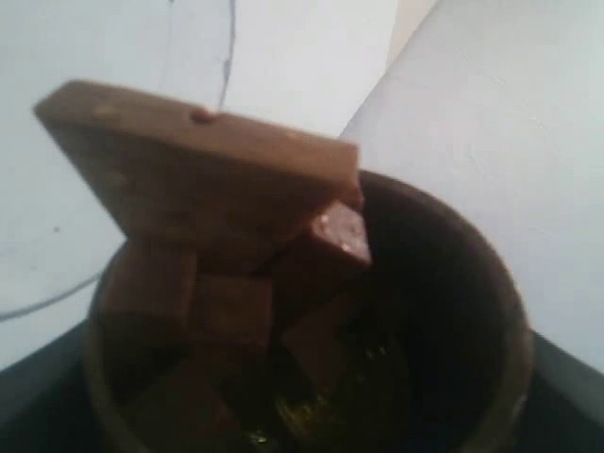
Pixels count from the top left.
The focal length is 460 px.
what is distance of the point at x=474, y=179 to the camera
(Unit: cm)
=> Approximately 81 cm.
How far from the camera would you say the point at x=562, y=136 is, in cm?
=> Approximately 85 cm.
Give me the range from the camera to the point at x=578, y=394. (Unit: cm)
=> Approximately 7 cm.
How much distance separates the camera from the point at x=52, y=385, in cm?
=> Approximately 7 cm.
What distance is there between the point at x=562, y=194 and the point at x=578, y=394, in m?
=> Approximately 0.83 m.
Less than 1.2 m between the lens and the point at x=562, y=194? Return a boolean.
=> True
